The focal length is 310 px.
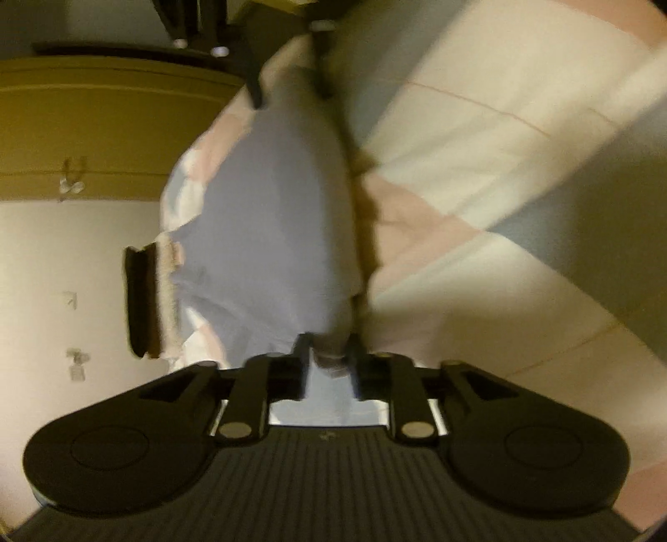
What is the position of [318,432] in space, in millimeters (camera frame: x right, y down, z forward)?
(-2, 36, 61)

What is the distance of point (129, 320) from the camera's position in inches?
21.03

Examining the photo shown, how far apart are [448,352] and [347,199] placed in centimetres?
8.2

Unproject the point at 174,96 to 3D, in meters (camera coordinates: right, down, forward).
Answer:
(-0.810, -0.897, 1.326)

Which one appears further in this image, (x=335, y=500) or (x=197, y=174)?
(x=197, y=174)

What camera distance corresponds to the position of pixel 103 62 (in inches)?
42.66

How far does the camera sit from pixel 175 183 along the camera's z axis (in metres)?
0.465

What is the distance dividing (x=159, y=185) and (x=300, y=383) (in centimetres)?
143.5

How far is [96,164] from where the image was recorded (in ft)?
3.474

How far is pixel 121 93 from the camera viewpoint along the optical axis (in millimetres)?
1140

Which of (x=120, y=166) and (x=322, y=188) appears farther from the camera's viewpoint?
(x=120, y=166)

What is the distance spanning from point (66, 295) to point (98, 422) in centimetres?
171.4

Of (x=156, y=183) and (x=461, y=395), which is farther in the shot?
(x=156, y=183)

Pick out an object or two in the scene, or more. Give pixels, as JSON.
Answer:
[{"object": "bed", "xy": [480, 138]}, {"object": "cream wall", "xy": [54, 259]}, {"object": "grey garment", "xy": [284, 234]}]

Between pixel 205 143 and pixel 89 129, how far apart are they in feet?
4.136

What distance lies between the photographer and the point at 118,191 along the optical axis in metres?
1.122

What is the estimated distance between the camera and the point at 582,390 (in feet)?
0.216

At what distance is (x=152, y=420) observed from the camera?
56 millimetres
